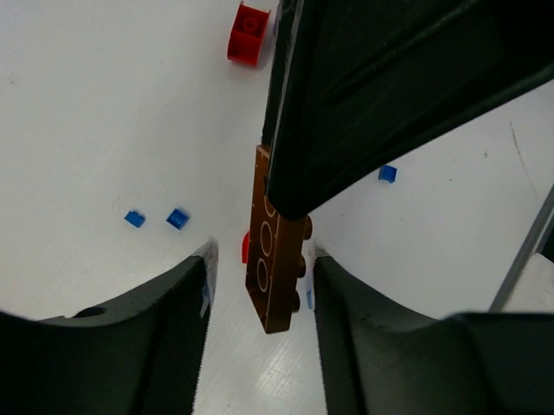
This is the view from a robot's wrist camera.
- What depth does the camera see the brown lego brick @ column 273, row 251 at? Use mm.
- I'd say 113mm.
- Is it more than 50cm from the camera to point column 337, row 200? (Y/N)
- N.
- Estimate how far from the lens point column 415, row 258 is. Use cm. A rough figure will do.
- 37cm or so.
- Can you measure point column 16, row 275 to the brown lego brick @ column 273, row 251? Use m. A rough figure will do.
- The distance is about 0.32m.
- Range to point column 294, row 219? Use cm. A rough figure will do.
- Point column 294, row 219 sits about 10cm away.
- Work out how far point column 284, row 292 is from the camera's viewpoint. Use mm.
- Somewhere near 117mm.
